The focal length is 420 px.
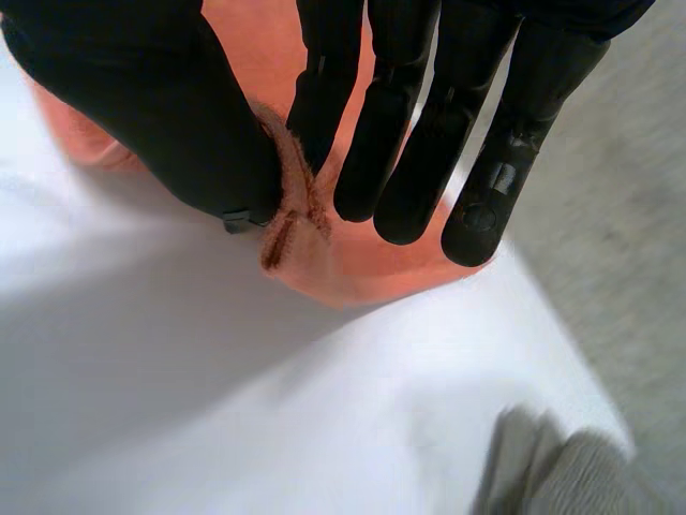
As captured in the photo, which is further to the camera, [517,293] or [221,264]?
[517,293]

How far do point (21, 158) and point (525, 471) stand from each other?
31.1cm

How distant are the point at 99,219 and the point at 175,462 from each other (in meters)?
0.100

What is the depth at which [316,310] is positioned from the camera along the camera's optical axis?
23.5 centimetres

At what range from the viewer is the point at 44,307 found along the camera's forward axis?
0.471ft

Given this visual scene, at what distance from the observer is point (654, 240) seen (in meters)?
0.478

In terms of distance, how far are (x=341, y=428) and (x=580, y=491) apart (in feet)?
0.416

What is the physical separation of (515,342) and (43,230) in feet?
1.272

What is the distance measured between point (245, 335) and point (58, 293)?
77 mm

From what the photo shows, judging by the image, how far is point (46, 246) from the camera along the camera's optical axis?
0.505ft

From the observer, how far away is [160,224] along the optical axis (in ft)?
0.629

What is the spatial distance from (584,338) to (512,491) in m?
0.370

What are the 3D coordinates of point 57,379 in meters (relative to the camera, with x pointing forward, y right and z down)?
(0.136, -0.092, 0.041)

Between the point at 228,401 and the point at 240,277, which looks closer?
the point at 228,401

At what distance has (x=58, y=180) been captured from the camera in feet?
0.555

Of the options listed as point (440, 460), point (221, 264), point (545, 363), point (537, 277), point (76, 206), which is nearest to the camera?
point (76, 206)

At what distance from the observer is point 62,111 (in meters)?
0.180

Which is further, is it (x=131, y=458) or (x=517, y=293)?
(x=517, y=293)

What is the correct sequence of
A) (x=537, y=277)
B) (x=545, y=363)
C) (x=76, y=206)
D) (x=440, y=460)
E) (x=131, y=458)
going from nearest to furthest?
(x=131, y=458) < (x=76, y=206) < (x=440, y=460) < (x=545, y=363) < (x=537, y=277)

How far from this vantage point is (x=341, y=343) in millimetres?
235

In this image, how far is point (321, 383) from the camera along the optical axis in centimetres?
21.2

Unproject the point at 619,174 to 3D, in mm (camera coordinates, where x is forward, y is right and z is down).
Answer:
(483, 323, -92)

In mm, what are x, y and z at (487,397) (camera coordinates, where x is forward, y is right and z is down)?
(315, 111, 108)
